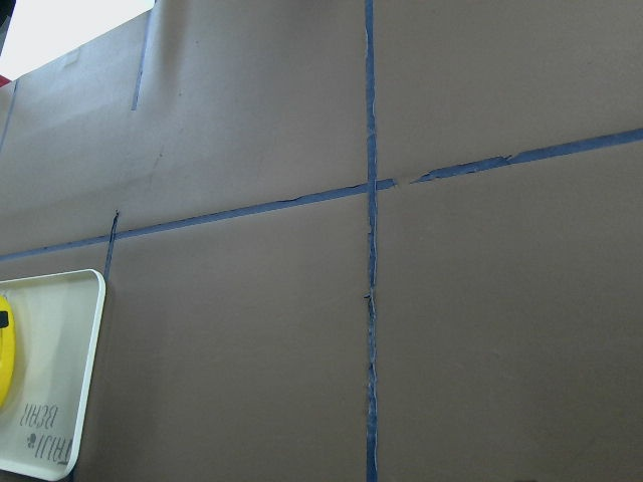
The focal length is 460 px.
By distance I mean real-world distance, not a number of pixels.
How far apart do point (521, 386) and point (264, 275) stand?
0.272 metres

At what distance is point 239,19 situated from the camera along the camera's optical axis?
64.7cm

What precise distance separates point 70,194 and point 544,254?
69.4cm

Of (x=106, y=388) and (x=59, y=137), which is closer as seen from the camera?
(x=106, y=388)

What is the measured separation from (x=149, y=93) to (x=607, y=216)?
2.076 ft

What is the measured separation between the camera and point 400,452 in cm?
38.3

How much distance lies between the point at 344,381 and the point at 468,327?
123 mm

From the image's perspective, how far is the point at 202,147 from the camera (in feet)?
2.012

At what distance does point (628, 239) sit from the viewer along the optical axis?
34.4 cm

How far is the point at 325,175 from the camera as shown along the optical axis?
0.500 metres

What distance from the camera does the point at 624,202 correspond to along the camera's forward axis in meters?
0.352

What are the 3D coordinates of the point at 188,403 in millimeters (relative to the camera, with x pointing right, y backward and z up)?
(-147, -508, -179)

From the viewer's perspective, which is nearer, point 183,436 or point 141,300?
point 183,436

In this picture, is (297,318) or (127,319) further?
(127,319)

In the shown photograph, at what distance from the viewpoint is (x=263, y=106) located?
1.889ft

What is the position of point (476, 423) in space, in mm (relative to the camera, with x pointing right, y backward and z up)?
(120, -361, -143)

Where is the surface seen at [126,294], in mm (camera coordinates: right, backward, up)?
(-258, -609, -73)

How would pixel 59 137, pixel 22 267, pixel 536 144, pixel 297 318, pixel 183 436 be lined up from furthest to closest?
pixel 59 137
pixel 22 267
pixel 183 436
pixel 297 318
pixel 536 144

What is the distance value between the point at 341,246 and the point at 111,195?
1.328ft

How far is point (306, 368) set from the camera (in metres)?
0.447

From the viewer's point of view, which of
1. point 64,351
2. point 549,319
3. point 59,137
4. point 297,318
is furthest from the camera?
point 59,137

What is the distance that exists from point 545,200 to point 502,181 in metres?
0.039

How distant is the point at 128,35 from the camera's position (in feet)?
2.585
